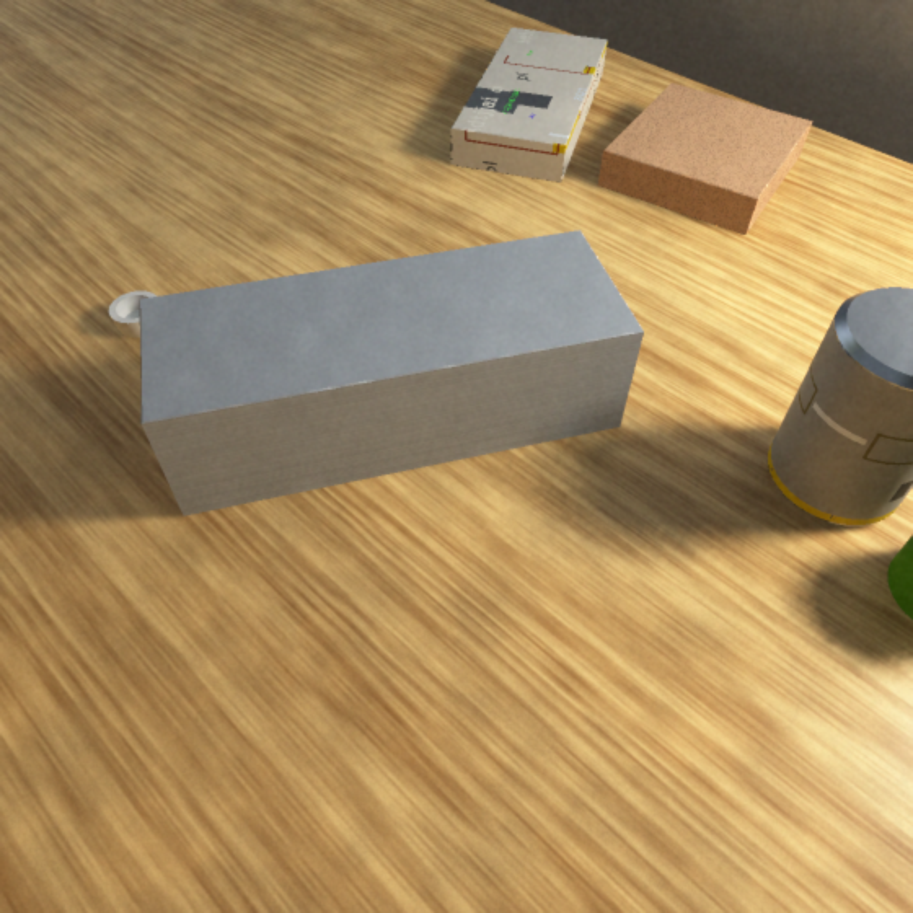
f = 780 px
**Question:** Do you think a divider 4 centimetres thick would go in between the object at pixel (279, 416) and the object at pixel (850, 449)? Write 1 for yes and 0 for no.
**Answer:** 1

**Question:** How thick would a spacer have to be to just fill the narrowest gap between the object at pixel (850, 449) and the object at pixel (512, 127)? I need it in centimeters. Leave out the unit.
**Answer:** 30

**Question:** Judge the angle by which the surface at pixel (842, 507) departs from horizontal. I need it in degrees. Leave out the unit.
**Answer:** 90

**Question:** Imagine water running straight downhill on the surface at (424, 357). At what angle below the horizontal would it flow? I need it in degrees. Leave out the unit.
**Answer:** 0

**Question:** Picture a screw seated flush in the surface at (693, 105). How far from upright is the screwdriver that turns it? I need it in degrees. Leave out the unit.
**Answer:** 0

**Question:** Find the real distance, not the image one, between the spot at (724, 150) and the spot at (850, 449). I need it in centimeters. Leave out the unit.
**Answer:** 33

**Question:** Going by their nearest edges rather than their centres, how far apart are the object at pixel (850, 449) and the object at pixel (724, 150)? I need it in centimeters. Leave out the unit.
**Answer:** 20

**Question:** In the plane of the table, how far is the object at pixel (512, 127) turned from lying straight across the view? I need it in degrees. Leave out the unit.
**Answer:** 74

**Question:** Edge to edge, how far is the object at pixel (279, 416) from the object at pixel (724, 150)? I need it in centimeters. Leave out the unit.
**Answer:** 17

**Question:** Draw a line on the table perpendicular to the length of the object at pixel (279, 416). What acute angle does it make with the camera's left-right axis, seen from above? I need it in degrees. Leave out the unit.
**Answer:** 75

